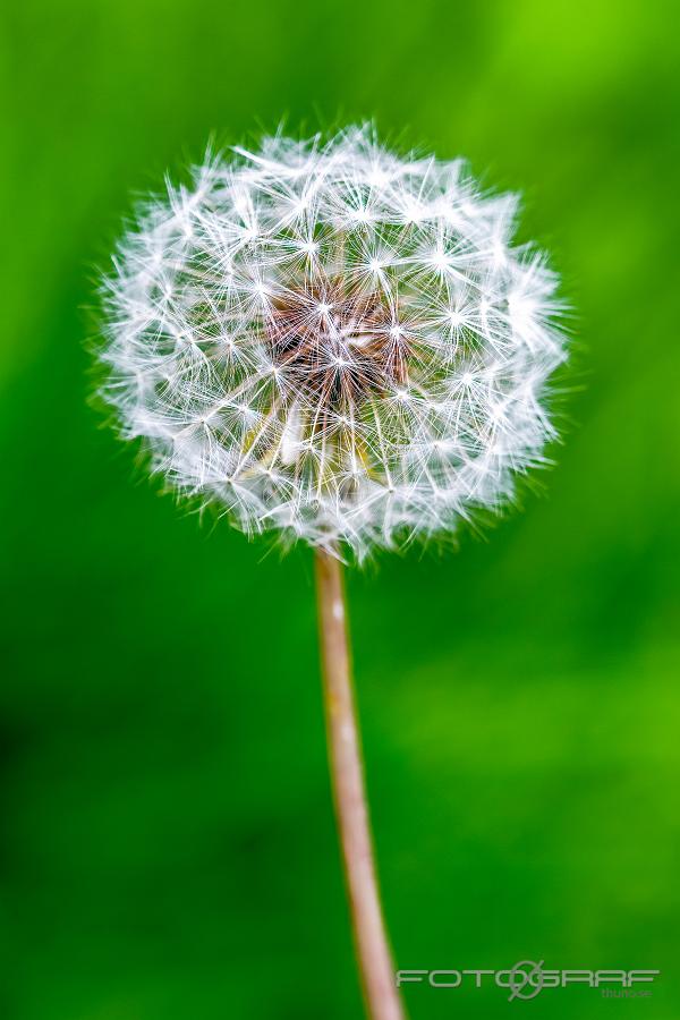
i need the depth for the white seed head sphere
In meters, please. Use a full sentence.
In camera coordinates, the white seed head sphere has a depth of 0.109 metres.

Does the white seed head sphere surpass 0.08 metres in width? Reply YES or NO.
NO

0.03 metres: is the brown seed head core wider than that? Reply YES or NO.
NO

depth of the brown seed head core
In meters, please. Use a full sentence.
The z-distance from the camera to the brown seed head core is 0.109 metres.

